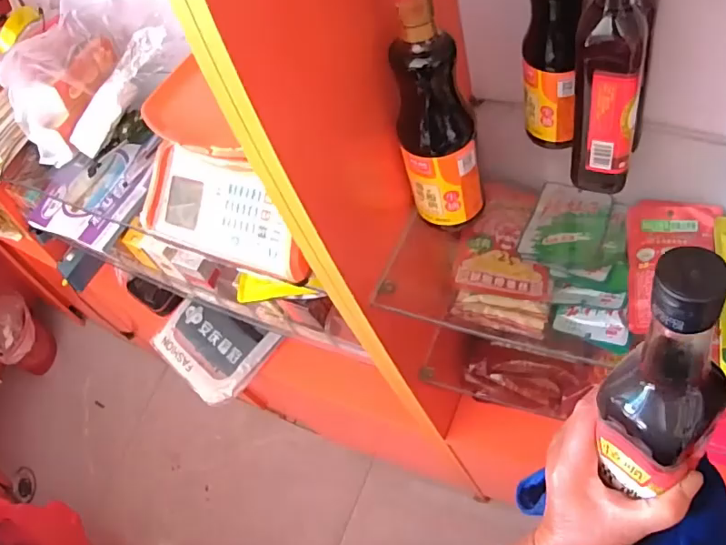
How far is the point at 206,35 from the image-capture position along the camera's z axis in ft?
0.921

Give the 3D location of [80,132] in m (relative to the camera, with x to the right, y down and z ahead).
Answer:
(-0.429, -0.185, 0.733)

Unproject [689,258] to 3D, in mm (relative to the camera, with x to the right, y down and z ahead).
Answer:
(125, -4, 190)

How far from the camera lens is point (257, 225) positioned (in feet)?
1.774

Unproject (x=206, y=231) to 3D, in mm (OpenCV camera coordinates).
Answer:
(-167, -39, 576)

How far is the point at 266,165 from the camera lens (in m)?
0.364

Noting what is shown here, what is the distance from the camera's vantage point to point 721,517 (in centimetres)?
30.1

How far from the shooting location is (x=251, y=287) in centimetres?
68.4

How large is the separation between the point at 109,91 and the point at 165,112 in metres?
0.175

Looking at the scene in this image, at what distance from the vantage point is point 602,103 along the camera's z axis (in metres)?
0.417

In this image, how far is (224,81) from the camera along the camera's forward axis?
12.07 inches

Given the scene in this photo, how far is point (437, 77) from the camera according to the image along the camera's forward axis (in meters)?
0.409

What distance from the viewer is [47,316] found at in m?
1.865
